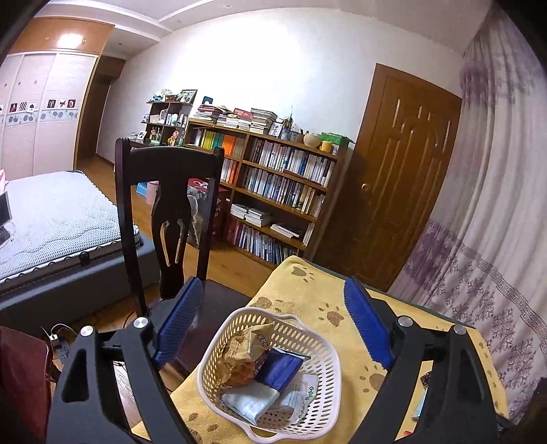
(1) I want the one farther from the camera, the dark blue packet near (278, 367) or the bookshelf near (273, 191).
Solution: the bookshelf
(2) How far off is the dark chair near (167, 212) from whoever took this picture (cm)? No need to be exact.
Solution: 60 centimeters
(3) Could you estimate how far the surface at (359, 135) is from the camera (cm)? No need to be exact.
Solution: 154 centimeters
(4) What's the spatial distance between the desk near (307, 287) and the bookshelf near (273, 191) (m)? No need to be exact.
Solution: 1.41 meters
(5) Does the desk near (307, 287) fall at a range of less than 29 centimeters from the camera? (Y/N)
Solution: N
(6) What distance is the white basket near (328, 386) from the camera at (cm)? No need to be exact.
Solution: 21 centimeters
